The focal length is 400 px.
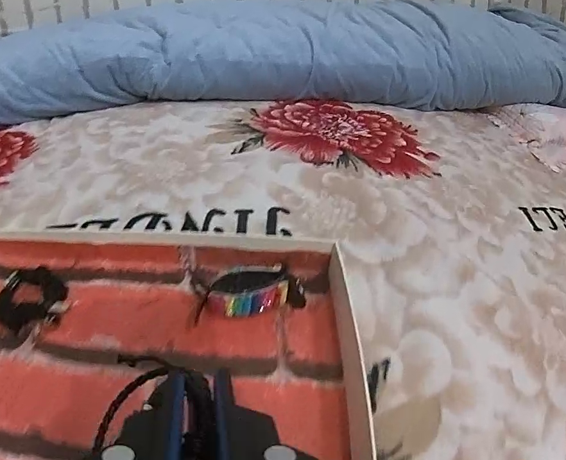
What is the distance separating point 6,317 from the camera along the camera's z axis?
0.244m

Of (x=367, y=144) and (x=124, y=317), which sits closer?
(x=124, y=317)

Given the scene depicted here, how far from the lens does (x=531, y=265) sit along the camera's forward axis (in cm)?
36.6

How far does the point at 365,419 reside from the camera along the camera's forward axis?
0.201 metres

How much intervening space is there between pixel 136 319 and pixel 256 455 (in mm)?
222

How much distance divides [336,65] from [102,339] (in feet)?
1.879

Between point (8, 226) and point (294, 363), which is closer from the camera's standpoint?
point (294, 363)

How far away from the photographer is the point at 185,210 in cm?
38.2

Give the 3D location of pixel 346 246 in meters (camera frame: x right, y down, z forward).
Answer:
(0.058, 0.014, 0.362)

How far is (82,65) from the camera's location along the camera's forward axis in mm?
557

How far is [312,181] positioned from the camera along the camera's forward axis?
43.5cm

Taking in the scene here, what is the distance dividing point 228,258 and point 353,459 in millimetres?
182

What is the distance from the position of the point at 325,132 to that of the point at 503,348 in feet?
1.260

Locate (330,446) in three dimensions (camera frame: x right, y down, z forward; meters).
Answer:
(0.034, 0.127, 0.212)

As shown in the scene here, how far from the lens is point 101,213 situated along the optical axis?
1.221 ft

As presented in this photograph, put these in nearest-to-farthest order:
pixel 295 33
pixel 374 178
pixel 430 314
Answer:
pixel 430 314
pixel 374 178
pixel 295 33

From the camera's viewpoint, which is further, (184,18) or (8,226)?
(184,18)

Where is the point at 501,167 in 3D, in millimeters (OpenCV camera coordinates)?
(350, -105, 553)

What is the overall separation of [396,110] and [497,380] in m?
0.542

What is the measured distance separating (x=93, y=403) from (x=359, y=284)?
0.738 ft

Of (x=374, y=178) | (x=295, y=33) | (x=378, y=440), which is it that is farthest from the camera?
(x=295, y=33)

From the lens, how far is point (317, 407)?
0.232m

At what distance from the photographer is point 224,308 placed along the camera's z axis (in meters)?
0.278
